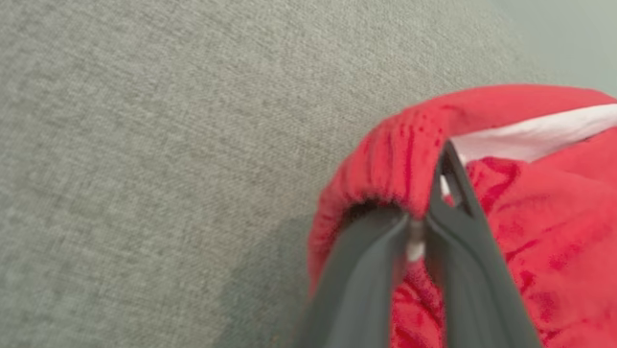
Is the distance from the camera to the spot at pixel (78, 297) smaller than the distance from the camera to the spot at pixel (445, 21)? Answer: yes
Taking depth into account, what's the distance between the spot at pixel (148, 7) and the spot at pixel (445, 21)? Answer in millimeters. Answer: 158 mm
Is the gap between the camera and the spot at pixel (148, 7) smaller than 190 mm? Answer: yes
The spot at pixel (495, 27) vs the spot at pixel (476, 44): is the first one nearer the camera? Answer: no
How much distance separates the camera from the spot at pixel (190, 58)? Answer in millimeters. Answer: 137 mm
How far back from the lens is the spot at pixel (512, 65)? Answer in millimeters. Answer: 261 mm
